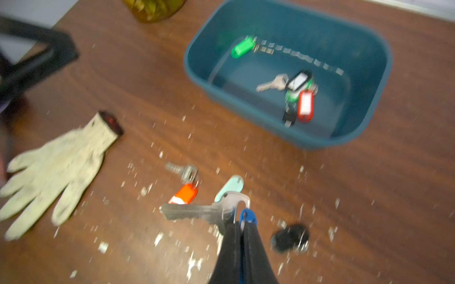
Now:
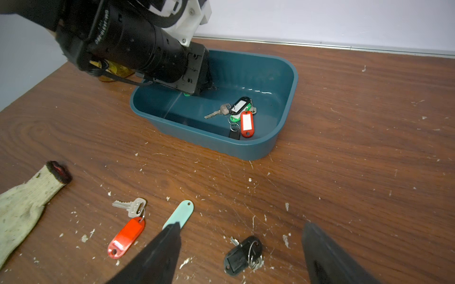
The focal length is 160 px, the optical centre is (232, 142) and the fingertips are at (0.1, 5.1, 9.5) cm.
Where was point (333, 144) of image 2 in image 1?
[400, 148]
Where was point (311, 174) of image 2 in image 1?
[368, 176]
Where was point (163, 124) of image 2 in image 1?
[215, 93]
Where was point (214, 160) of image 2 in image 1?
[265, 141]
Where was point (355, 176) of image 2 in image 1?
[417, 189]
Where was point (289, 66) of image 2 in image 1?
[382, 48]
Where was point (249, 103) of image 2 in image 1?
[310, 79]
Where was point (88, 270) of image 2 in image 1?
[151, 219]
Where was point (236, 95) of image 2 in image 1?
[296, 64]
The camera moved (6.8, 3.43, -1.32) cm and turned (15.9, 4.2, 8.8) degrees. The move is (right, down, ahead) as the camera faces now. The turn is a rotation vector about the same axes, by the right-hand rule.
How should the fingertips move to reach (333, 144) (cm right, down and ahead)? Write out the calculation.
Same point in image 1: (400, 148)
Lens distortion: small
Corrected for the turn = (400, 148) rotated by (-15.9, -4.2, -8.8) degrees = (383, 167)
Shift in x = 383 - 333 = 50 px
Pixels from centre = 383 - 232 = 151 px
Depth = (focal length × move right - pixels from centre × move ahead) / shift = (160 × 6.8 - 151 × (-1.32)) / 50 = (1088 - (-199.32)) / 50 = 1287.32 / 50 = 25.7 cm
Right of the camera = (x - centre x) × depth / focal length = (333 - 232) × 25.7 / 160 = 16.2 cm
Down from the camera = (y - centre y) × depth / focal length = (144 - 142) × 25.7 / 160 = 0.3 cm
Offset = (right, down, depth) - fingertips = (16.2, 0.3, 25.7) - (0.1, 5.1, 9.5) = (16.1, -4.8, 16.2) cm
Between the fingers? no
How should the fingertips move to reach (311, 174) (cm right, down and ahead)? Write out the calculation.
Same point in image 1: (368, 176)
Lens distortion: small
Corrected for the turn = (368, 176) rotated by (-15.9, -4.2, -8.8) degrees = (366, 201)
Shift in x = 366 - 311 = 55 px
Pixels from centre = 366 - 232 = 134 px
Depth = (focal length × move right - pixels from centre × move ahead) / shift = (160 × 6.8 - 134 × (-1.32)) / 55 = (1088 - (-176.88)) / 55 = 1264.88 / 55 = 23.0 cm
Right of the camera ≈ 11.3 cm
Down from the camera ≈ 4.3 cm
Offset = (right, down, depth) - fingertips = (11.3, 4.3, 23.0) - (0.1, 5.1, 9.5) = (11.2, -0.8, 13.5) cm
Between the fingers? no
